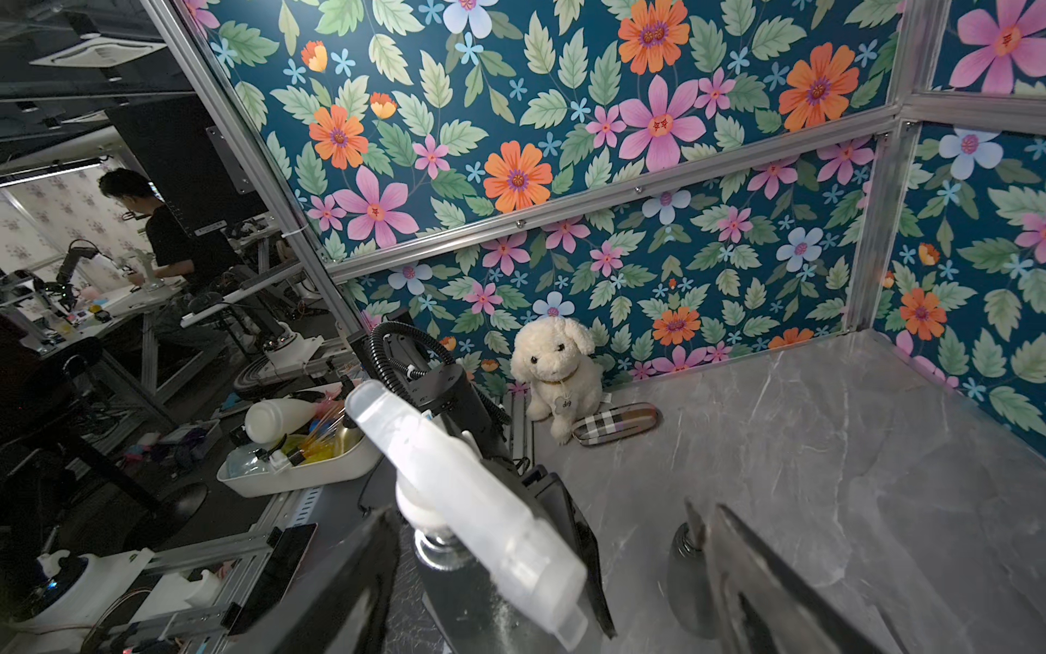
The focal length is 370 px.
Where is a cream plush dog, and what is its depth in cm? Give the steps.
Pixel: (553, 364)
Opposite edges: (539, 319), (575, 420)
Apparent size = sqrt((575 - 539)**2 + (420 - 319)**2) = 107 px
Actual size ~ 19.8 cm
Depth = focal length * actual size / apparent size = 370 * 19.8 / 107 = 68.5 cm
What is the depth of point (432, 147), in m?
0.59
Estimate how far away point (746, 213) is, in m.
0.67
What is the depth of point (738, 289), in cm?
74.6
